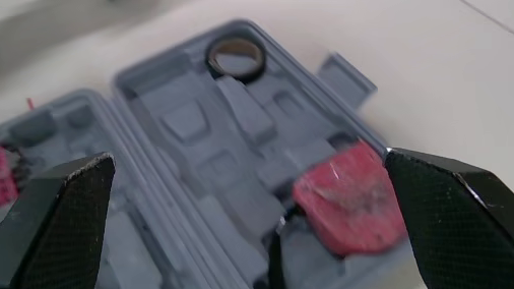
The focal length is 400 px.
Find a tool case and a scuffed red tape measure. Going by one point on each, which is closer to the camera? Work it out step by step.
Tool case: pixel (209, 151), depth: about 25.4 cm
Scuffed red tape measure: pixel (344, 195), depth: about 21.7 cm
Comparison: 21.7 < 25.4
Closer to the camera: scuffed red tape measure
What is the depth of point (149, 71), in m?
0.29
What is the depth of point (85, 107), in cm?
26.9
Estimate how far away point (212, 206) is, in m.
0.23
